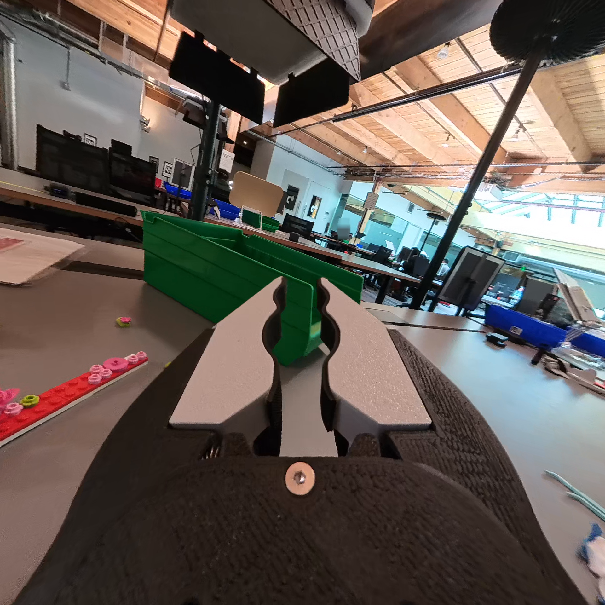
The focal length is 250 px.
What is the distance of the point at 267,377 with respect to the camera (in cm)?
7.7

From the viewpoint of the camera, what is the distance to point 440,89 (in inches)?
128.02

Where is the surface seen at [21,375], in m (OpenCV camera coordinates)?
(-0.196, 0.051, 0.177)

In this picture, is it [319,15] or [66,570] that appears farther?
[319,15]

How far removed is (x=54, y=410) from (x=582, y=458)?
0.646m

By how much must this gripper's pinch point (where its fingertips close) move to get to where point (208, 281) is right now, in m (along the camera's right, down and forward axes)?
(-0.116, -0.013, 0.162)

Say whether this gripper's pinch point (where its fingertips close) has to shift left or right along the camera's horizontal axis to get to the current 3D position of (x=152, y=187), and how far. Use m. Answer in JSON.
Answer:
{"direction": "left", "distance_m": 1.748}

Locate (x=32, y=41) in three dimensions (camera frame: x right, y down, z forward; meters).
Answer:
(-4.957, -4.801, 4.668)

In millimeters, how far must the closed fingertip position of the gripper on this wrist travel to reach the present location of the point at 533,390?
747

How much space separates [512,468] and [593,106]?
560.3 centimetres

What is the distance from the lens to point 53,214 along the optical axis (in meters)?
1.339

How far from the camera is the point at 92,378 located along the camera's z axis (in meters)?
0.179

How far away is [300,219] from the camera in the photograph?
353.5 cm

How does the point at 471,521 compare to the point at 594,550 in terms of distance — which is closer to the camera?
the point at 471,521

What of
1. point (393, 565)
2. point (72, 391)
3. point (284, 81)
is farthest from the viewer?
point (284, 81)

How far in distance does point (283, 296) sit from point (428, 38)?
8.985 ft

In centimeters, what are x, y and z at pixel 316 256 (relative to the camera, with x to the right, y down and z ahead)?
(11.9, -38.7, 211.5)

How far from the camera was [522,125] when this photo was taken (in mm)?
4102

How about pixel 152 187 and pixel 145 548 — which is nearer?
pixel 145 548

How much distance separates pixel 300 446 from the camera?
195 mm

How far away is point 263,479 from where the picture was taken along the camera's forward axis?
0.164ft

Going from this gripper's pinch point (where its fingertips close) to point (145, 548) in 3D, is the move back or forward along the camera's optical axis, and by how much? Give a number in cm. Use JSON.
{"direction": "back", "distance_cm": 11.1}

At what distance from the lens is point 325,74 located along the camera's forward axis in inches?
15.42

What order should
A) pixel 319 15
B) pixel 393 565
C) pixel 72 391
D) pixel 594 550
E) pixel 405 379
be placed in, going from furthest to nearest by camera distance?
1. pixel 319 15
2. pixel 594 550
3. pixel 72 391
4. pixel 405 379
5. pixel 393 565

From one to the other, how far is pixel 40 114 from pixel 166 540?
316.57 inches

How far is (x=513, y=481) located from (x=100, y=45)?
7.459 metres

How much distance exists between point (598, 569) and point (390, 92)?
5.587 metres
